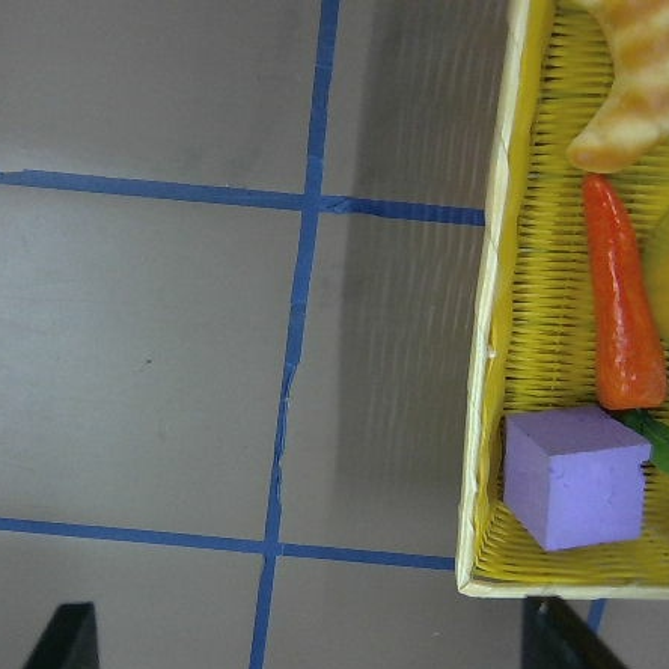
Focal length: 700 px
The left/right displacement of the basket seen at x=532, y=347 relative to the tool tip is 162 millimetres right.
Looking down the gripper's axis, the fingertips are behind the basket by 280 millimetres.
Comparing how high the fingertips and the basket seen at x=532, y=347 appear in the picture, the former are lower.
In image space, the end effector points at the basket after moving up.
